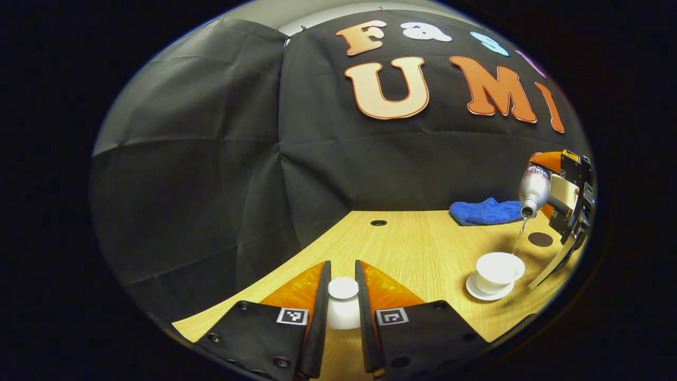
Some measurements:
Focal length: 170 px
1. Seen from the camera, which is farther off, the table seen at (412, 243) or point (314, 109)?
point (314, 109)
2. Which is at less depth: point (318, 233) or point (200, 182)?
point (200, 182)
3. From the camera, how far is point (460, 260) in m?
0.253
